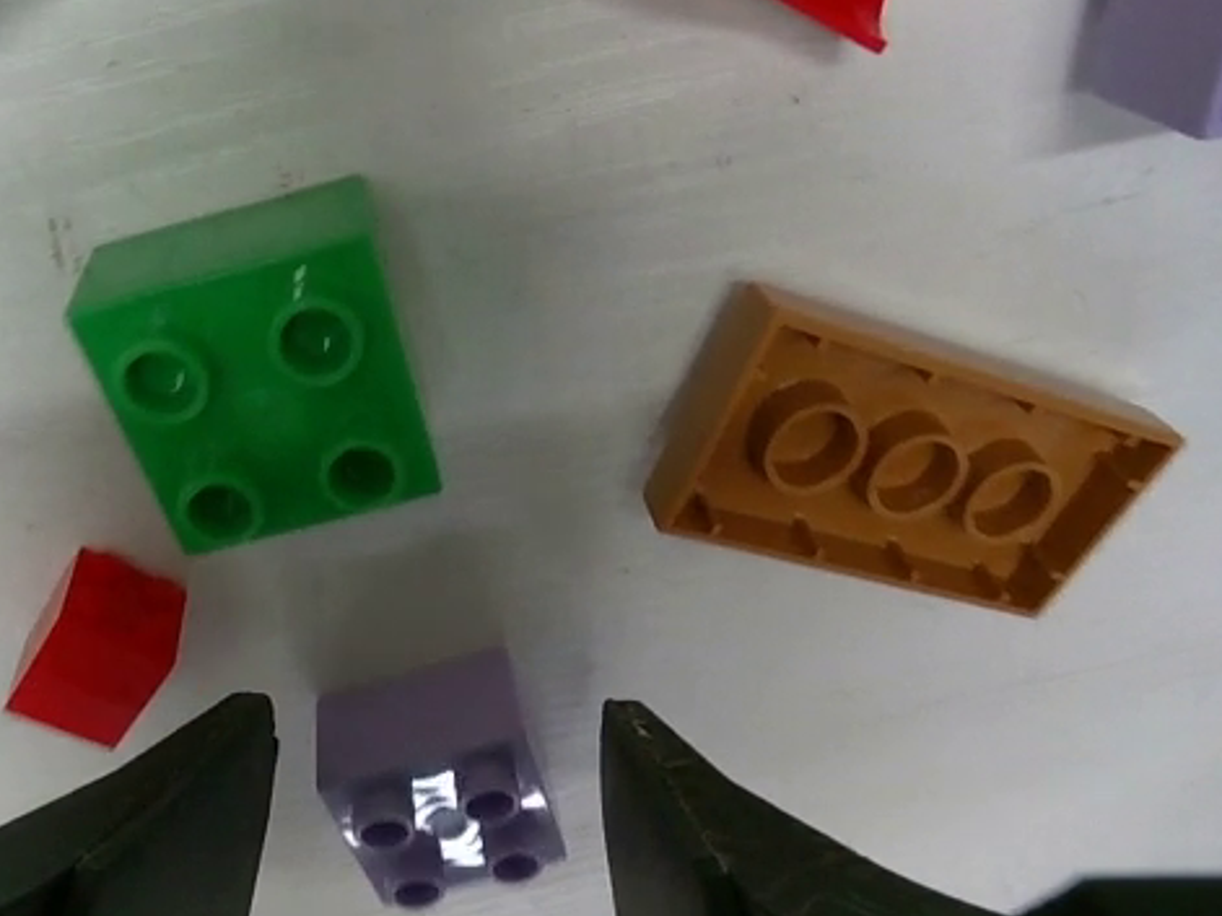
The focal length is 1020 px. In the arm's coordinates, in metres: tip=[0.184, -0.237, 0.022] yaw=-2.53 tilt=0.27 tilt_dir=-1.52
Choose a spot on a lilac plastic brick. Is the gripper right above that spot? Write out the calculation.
Lilac plastic brick: at (426, 777)
Spot straight below the gripper: (431, 721)
Gap right in the image ≈ -0.002 m
Gap up in the image ≈ -0.002 m
Image right, in the arm's axes = (cos(yaw), sin(yaw)) = (cos(-2.53), sin(-2.53)) = (-0.819, -0.574)
Image up, in the arm's axes = (-sin(yaw), cos(yaw)) = (0.574, -0.819)
Move = gap right * image right + gap up * image up = -0.002 * (-0.819, -0.574) + (-0.002) * (0.574, -0.819) = (0.000, 0.003) m
Target = tip + move = (0.184, -0.237) + (0.000, 0.003) = (0.184, -0.234) m
Distance to move = sqrt(0.000^2 + 0.003^2) = 0.003 m
Lined up (within 0.02 m)? 0.003 < 0.02, so yes
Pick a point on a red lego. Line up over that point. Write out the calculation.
Red lego: at (99, 660)
Spot straight below the gripper: (431, 721)
Gap right in the image ≈ -0.043 m
Gap up in the image ≈ 0.018 m
Image right, in the arm's axes = (cos(yaw), sin(yaw)) = (cos(-2.53), sin(-2.53)) = (-0.819, -0.574)
Image up, in the arm's axes = (-sin(yaw), cos(yaw)) = (0.574, -0.819)
Move = gap right * image right + gap up * image up = -0.043 * (-0.819, -0.574) + 0.018 * (0.574, -0.819) = (0.046, 0.010) m
Target = tip + move = (0.184, -0.237) + (0.046, 0.010) = (0.230, -0.227) m
Distance to move = sqrt(0.046^2 + 0.010^2) = 0.047 m
Lined up before moving (within 0.02 m)? 0.047 >= 0.02, so no
